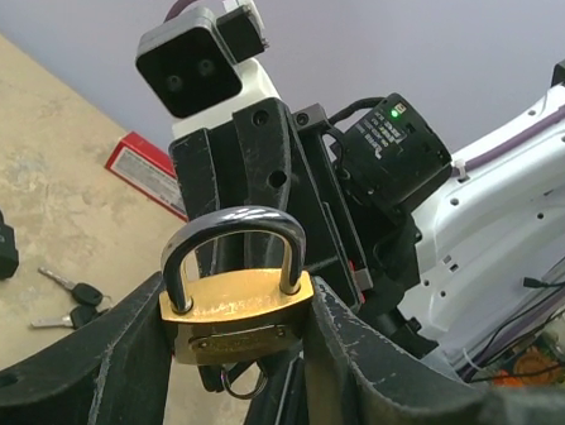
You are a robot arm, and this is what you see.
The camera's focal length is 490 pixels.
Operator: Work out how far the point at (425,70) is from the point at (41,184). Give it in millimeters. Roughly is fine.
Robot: Looks like 522 millimeters.
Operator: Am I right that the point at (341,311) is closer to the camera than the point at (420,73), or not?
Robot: yes
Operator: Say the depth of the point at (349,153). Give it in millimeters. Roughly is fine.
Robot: It's roughly 294 millimeters from the lens.
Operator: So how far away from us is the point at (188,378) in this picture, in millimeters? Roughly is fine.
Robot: I'd say 113 millimeters.
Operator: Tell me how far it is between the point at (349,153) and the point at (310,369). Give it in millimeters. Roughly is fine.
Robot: Estimated: 224 millimeters.
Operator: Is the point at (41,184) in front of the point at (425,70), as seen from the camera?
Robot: yes
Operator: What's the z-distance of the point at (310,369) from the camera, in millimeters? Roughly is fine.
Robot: Maybe 81 millimeters.
